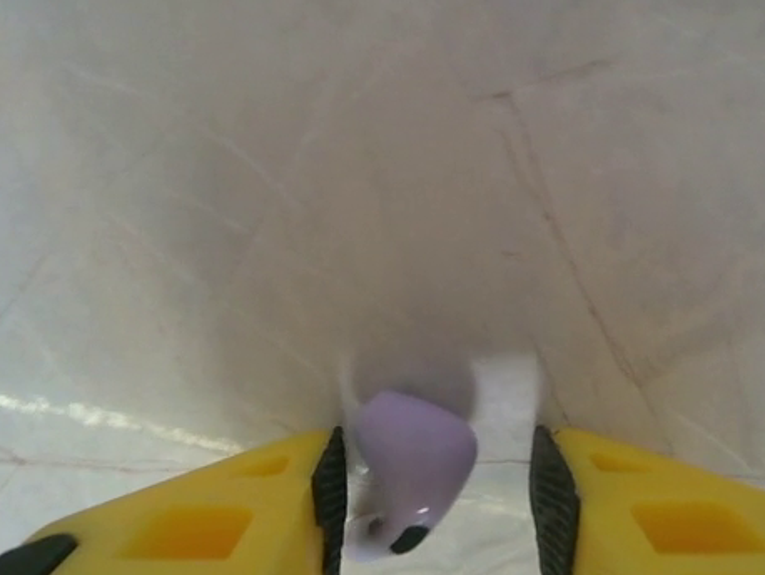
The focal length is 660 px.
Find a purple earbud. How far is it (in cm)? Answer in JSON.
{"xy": [415, 447], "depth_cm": 8.7}
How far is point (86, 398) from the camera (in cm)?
9.4
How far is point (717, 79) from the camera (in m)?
0.068
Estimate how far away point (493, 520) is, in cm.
9.8
